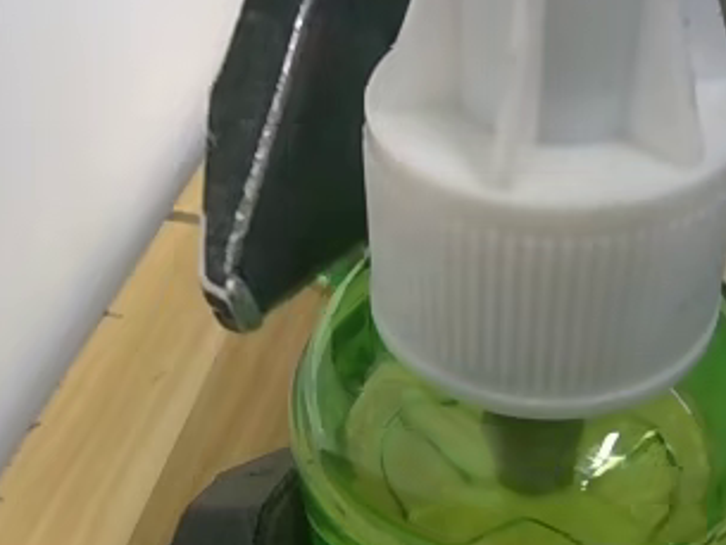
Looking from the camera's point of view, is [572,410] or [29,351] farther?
[29,351]

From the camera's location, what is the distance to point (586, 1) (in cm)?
5.3

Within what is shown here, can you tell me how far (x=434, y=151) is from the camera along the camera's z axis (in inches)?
2.23

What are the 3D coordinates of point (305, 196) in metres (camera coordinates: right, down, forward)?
(-0.005, -0.006, 0.077)

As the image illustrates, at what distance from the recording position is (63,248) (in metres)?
0.377

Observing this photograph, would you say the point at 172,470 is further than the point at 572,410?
Yes

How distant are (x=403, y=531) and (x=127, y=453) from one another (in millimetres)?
262

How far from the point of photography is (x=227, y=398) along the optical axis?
0.335 metres

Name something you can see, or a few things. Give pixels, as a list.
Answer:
- green liquid bottle (532, 534)

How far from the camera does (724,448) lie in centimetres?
7.1

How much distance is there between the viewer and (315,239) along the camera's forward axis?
0.259 ft

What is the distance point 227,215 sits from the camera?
2.88 inches

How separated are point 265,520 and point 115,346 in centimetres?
30.8

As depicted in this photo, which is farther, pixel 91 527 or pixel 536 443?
pixel 91 527

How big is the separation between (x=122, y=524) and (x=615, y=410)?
0.253m

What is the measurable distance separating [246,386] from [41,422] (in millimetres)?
72

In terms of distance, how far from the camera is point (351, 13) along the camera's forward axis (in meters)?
0.080

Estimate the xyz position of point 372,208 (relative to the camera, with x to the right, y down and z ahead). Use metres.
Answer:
(0.001, -0.004, 0.062)
